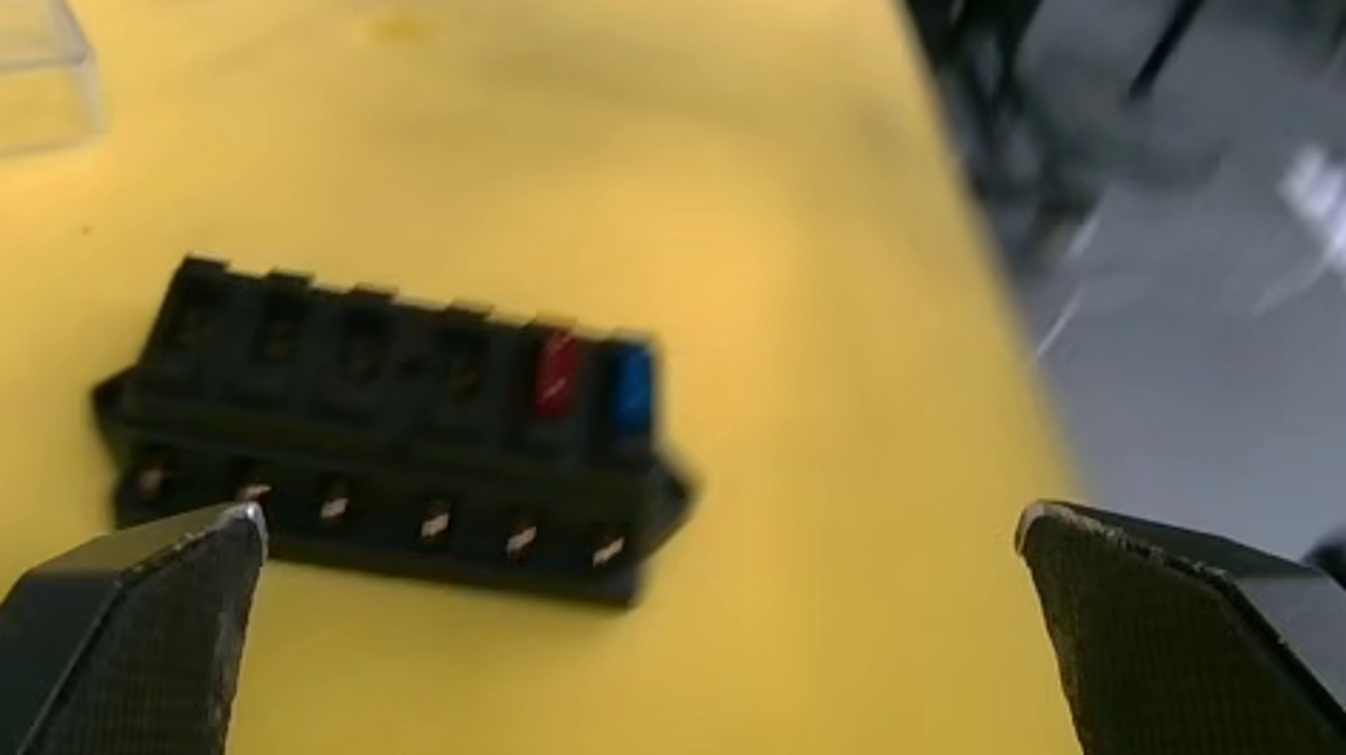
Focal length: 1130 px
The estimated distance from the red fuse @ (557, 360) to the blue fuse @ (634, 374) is 13 mm.
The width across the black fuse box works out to 44 mm.
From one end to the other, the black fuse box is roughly 102 mm.
